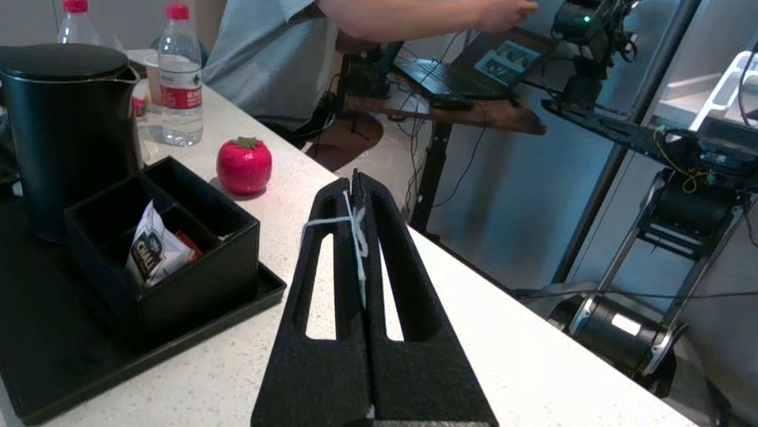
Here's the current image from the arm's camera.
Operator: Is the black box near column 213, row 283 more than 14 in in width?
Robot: No
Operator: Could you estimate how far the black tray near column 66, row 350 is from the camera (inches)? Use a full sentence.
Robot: The black tray near column 66, row 350 appears at a camera distance of 15.2 in.
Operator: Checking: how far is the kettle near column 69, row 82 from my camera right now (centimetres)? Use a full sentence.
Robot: The kettle near column 69, row 82 lies at roughly 42.5 cm from the camera.
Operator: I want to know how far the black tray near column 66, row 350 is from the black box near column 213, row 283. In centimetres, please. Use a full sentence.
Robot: A straight line from the black tray near column 66, row 350 to the black box near column 213, row 283 would be 13.2 cm long.
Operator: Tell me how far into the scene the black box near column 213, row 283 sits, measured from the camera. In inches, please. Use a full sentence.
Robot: From where the picture was taken, the black box near column 213, row 283 is about 16.1 in away.
